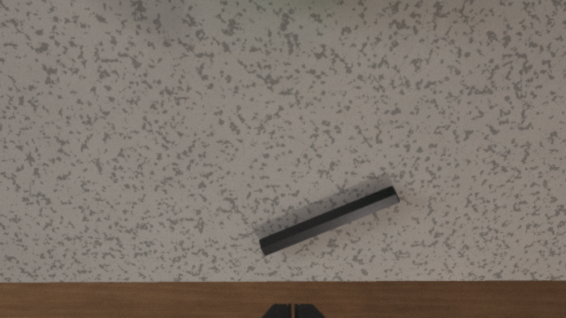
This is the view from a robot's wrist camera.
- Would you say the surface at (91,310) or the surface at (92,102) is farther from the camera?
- I think the surface at (91,310).
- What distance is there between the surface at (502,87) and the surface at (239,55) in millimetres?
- 112 mm
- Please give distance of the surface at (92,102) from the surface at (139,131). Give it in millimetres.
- Roughly 22 mm in a straight line.
